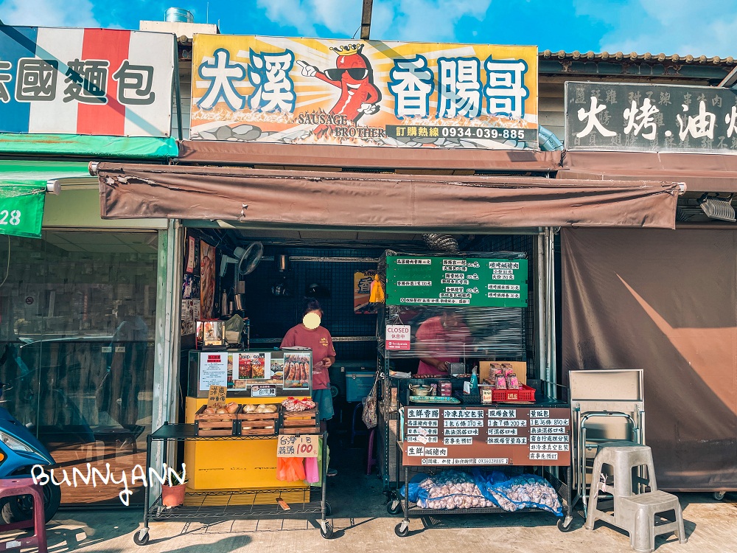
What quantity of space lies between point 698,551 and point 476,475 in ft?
6.36

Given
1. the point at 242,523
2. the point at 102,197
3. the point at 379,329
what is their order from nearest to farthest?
1. the point at 102,197
2. the point at 242,523
3. the point at 379,329

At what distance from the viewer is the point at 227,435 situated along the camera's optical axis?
450 cm

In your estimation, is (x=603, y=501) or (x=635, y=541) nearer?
(x=635, y=541)

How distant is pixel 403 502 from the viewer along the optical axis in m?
4.60

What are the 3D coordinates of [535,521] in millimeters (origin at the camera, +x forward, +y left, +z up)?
(4754, -1621, -2379)

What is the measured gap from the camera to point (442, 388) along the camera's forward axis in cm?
505

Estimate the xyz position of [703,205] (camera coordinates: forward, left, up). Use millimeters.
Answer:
(5125, -3506, 744)

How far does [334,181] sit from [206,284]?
8.88 ft

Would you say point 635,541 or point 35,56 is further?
point 35,56

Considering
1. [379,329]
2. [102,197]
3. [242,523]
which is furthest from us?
[379,329]

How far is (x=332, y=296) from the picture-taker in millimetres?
8477

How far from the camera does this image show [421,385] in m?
5.19

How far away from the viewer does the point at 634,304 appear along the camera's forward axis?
17.7ft

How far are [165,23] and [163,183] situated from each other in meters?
7.08

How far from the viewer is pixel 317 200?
13.4ft

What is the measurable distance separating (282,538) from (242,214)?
288cm

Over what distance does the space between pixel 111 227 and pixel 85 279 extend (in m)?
0.69

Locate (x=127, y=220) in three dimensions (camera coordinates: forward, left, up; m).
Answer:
(5.08, 2.50, 0.58)

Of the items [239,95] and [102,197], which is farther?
[239,95]

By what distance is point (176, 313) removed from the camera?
5.01m

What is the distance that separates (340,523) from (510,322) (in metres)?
2.72

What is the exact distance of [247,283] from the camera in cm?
834
